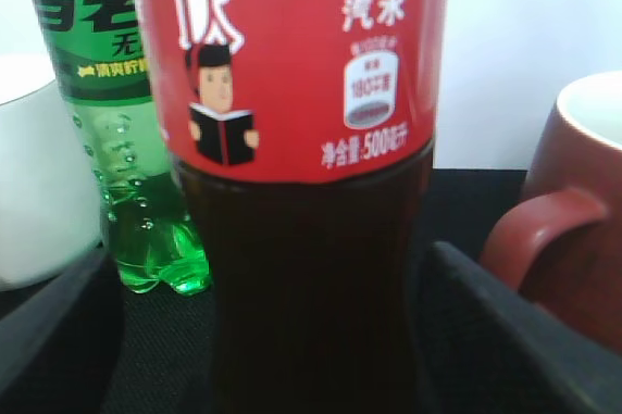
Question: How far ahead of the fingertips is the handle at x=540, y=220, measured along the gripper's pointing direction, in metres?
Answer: 0.036 m

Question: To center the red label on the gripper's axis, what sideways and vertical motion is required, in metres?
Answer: right: 0.004 m / up: 0.057 m

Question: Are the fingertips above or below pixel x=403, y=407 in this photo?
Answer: above

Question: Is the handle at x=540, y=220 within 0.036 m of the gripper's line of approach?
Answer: no

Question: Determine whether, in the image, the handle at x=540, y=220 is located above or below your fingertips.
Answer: above

